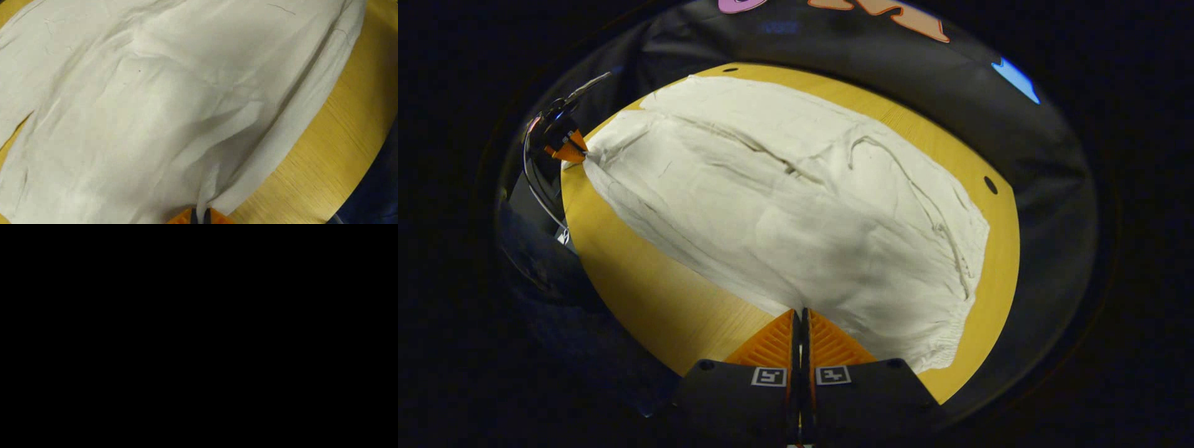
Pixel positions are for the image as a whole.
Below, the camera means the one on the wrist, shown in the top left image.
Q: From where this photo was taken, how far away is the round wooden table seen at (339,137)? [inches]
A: 6.4 in
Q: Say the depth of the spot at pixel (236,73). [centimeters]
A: 17.4 cm
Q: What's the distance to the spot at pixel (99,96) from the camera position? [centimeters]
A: 16.8 cm
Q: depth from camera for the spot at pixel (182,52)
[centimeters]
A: 18.0 cm
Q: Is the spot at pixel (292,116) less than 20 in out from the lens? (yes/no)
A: yes
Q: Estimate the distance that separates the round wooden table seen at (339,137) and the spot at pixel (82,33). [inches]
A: 11.3 in
